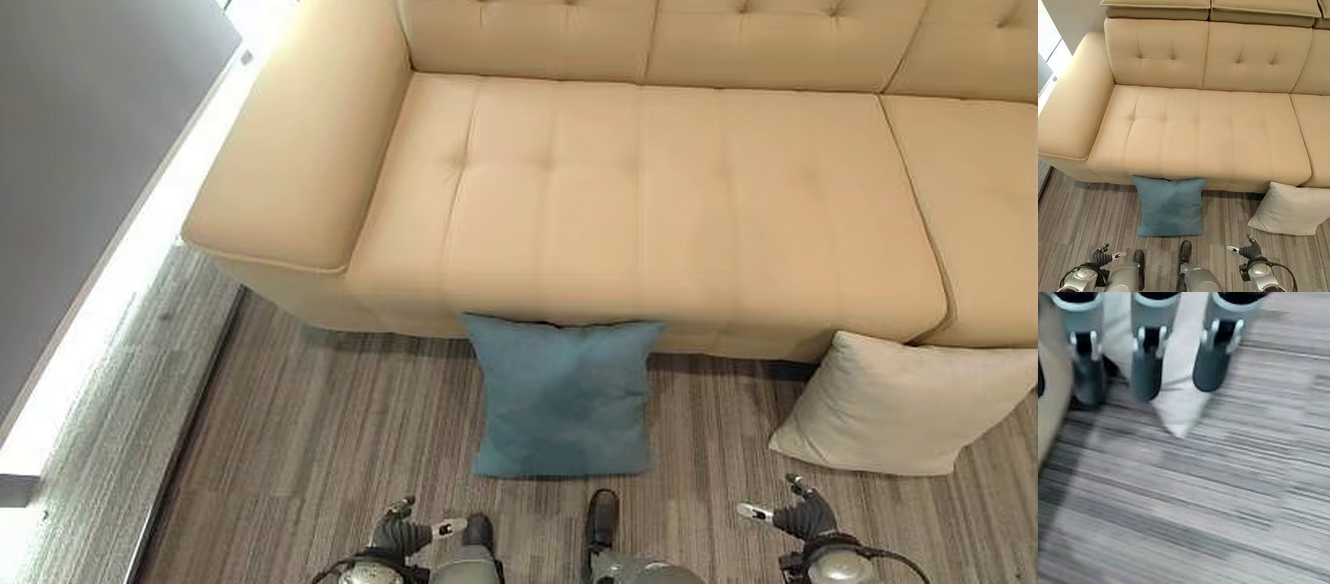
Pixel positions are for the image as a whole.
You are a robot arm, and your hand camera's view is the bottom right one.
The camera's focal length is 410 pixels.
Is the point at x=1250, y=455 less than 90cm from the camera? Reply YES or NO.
YES
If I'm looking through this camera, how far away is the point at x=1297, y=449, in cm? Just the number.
67.9
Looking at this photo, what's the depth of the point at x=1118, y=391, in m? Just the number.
0.778
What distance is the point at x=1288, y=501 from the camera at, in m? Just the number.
0.644
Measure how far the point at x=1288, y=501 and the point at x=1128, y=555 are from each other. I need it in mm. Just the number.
255
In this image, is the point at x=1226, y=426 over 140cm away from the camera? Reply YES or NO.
NO
